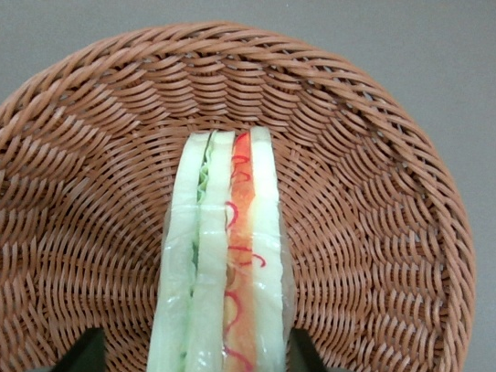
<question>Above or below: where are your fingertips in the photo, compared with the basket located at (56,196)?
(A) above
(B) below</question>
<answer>(B) below</answer>
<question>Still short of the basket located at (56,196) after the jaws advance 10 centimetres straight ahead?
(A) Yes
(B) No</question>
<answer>(B) No</answer>
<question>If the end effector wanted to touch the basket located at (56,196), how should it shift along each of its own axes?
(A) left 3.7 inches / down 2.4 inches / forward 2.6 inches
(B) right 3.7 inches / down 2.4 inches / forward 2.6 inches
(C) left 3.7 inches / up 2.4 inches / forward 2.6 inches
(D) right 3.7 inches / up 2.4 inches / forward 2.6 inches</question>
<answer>(C) left 3.7 inches / up 2.4 inches / forward 2.6 inches</answer>
